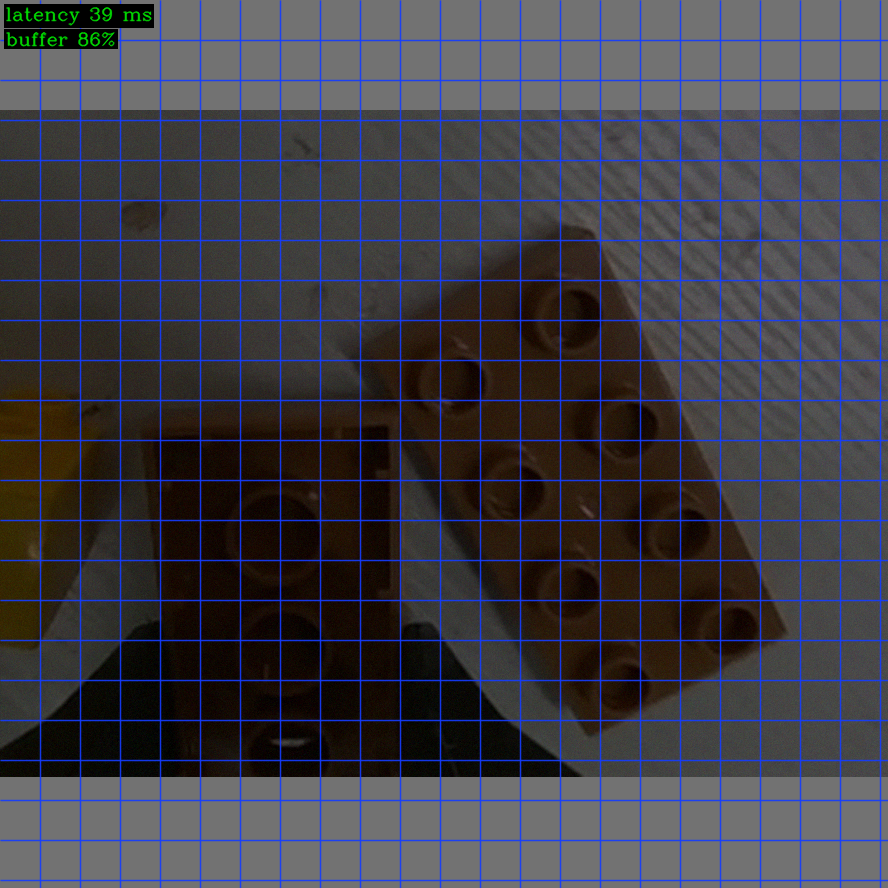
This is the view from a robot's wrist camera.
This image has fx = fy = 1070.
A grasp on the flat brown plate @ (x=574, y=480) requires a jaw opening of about 3 centimeters.
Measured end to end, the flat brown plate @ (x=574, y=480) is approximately 6 centimeters.
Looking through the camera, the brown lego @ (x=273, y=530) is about 14 centimeters away.
